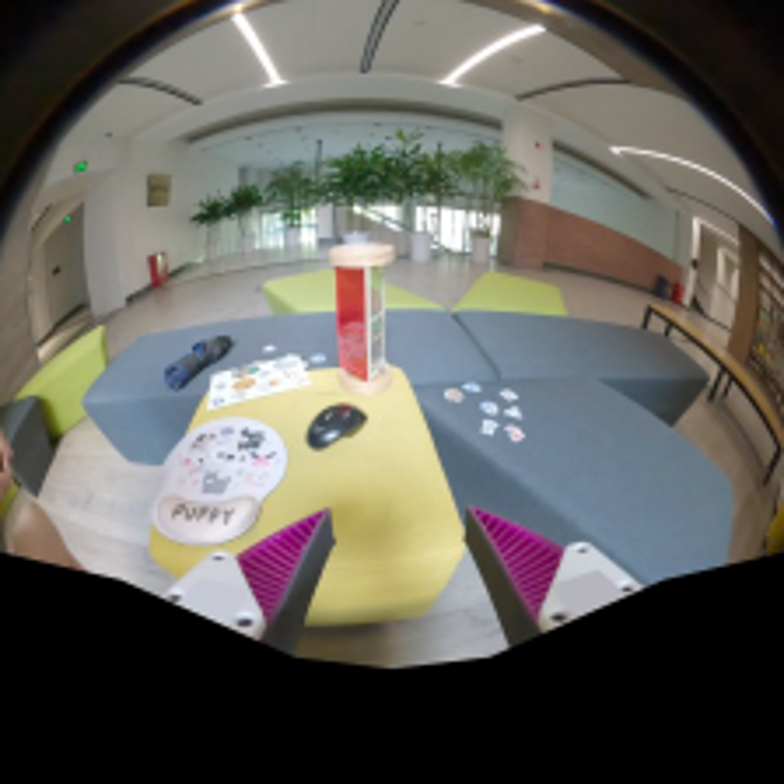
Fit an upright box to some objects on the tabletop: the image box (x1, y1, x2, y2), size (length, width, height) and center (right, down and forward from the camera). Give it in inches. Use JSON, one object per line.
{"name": "black computer mouse", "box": [308, 402, 368, 448], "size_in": [3.4, 1.9, 1.2], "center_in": [-3.3, 2.2, 17.8]}

